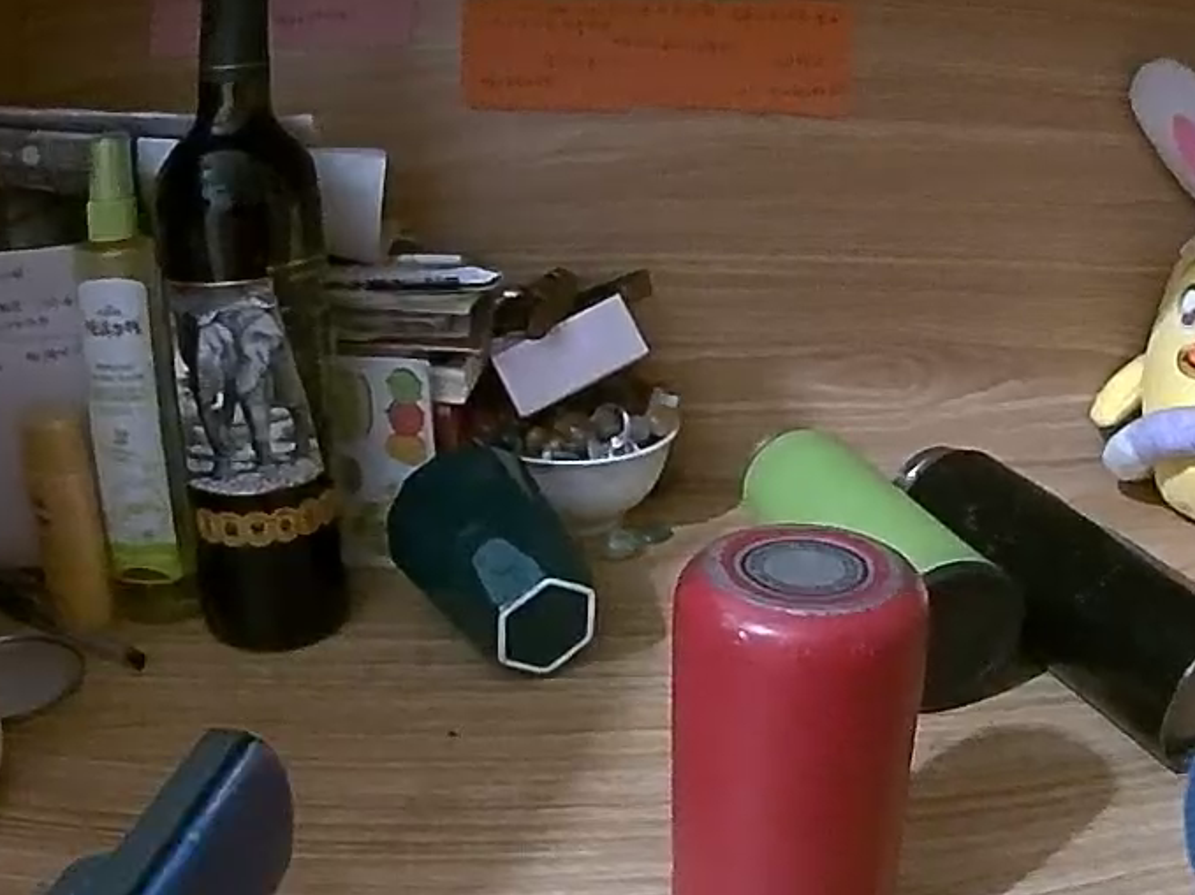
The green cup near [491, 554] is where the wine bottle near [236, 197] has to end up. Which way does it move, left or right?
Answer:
right
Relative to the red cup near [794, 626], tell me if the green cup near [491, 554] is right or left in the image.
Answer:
left
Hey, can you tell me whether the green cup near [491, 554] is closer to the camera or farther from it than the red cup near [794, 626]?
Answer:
farther
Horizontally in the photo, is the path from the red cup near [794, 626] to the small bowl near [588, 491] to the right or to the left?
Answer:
left
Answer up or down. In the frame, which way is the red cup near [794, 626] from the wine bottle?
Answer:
down
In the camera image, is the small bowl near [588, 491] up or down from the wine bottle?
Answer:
down
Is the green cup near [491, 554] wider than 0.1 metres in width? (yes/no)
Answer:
no
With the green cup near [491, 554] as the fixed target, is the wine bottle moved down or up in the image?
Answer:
down
